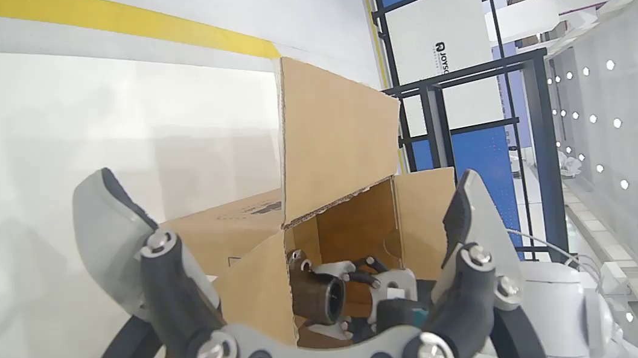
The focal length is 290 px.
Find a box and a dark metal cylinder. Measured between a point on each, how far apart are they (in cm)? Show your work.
Box: at (372, 202), depth ≈ 48.4 cm
Dark metal cylinder: at (319, 295), depth ≈ 30.4 cm
Difference in the image plane ≈ 11.4 cm
Depth difference = 48.4 - 30.4 = 18.0 cm
Total distance = sqrt(difference in the image plane^2 + depth difference^2) = sqrt(11.4^2 + 18.0^2) = 21.3 cm
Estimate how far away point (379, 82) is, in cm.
286.9
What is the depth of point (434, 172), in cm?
48.7
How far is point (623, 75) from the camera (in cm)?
360.9
